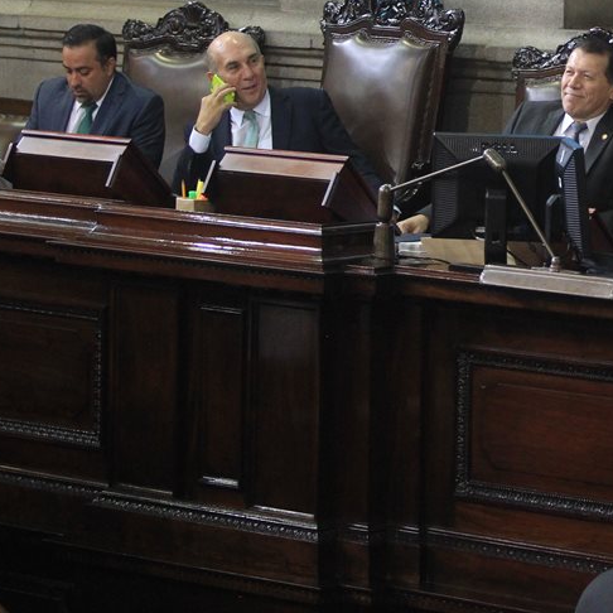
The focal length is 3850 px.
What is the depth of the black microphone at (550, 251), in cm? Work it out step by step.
Opposite edges: (488, 148), (560, 268)
Actual size across the line of sight: about 31.2 cm
Apparent size = sqrt((560 - 488)^2 + (268 - 148)^2) = 140 px
Depth = focal length * actual size / apparent size = 3850 * 31.2 / 140 = 858.0 cm
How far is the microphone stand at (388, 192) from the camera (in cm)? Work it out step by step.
Opposite edges: (374, 260), (499, 155)
Actual size across the line of sight: about 37.5 cm
Apparent size = sqrt((499 - 374)^2 + (260 - 155)^2) = 163 px
Depth = focal length * actual size / apparent size = 3850 * 37.5 / 163 = 885.7 cm
